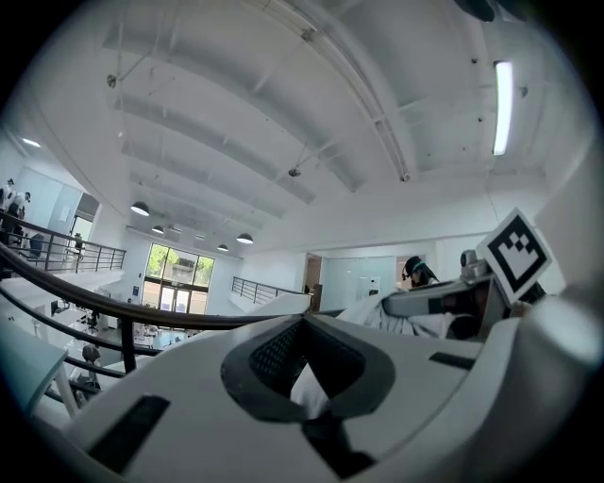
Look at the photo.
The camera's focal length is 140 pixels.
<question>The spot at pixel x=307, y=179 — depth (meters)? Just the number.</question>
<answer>3.231</answer>
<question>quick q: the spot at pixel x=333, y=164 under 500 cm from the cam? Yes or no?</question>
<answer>yes</answer>
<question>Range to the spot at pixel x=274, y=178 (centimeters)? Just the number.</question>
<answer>314.8</answer>
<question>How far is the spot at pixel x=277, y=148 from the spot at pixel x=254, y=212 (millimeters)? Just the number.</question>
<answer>2806</answer>
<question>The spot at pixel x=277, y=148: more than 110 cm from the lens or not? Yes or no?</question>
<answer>yes</answer>
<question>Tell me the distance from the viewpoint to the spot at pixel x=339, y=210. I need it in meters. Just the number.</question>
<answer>3.366</answer>
